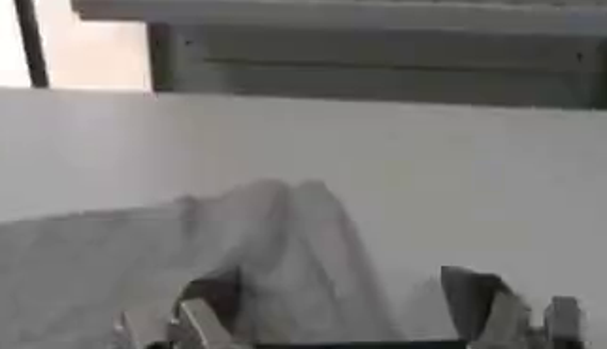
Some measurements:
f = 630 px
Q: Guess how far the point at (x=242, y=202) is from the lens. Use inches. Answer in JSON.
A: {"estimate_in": 10.6}
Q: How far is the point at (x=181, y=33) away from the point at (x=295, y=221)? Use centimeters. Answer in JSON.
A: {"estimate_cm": 109.1}
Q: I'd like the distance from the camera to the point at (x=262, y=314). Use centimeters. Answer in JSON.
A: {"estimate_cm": 21.8}
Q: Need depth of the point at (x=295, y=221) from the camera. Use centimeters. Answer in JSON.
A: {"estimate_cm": 26.4}
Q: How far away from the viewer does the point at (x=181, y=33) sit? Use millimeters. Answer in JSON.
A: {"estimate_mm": 1281}
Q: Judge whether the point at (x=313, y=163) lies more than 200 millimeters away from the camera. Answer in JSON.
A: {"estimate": true}
